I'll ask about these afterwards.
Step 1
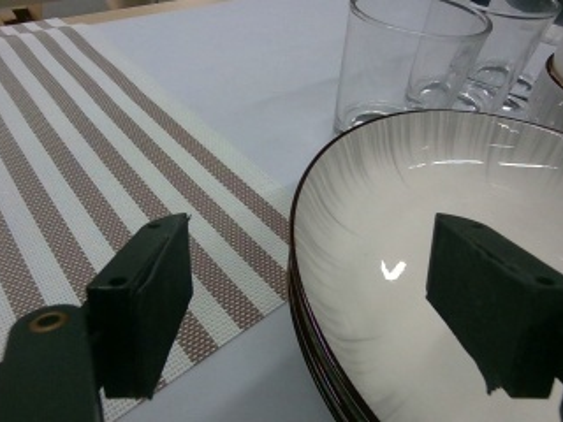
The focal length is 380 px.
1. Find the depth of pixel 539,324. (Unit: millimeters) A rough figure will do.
Approximately 67 mm.
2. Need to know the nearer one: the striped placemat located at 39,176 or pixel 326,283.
Pixel 326,283.
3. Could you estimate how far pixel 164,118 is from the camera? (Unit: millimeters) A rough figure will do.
Approximately 261 mm.
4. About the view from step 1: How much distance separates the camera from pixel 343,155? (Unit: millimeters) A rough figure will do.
Approximately 168 mm.
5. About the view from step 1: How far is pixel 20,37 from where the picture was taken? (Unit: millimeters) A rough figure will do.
Approximately 334 mm.
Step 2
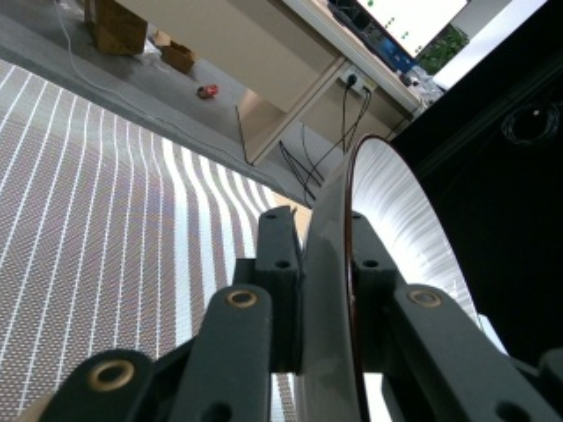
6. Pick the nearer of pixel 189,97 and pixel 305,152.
Pixel 189,97.
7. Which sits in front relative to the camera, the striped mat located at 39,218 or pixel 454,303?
Pixel 454,303.
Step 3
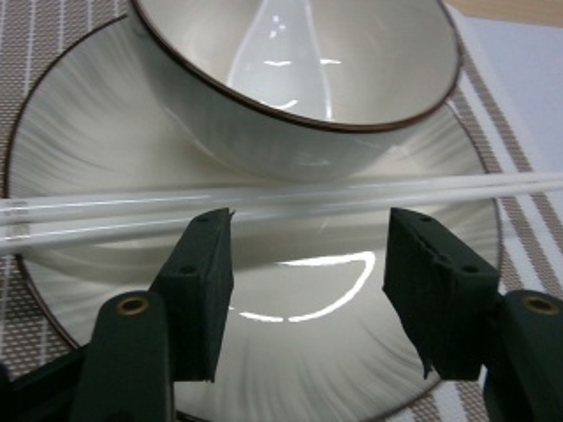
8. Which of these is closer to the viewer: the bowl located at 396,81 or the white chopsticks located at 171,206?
The white chopsticks.
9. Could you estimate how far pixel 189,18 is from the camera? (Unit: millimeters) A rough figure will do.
Approximately 138 mm.
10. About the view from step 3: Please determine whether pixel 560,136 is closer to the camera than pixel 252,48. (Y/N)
N.
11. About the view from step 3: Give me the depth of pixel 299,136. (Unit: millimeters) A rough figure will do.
Approximately 102 mm.
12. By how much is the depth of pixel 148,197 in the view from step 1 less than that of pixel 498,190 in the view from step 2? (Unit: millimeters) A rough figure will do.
1200 mm.
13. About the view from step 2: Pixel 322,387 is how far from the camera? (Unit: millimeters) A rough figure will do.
Approximately 71 mm.
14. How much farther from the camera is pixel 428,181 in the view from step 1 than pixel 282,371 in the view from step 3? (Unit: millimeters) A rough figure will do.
72 mm.
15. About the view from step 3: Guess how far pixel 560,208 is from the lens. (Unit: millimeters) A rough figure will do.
Approximately 214 mm.
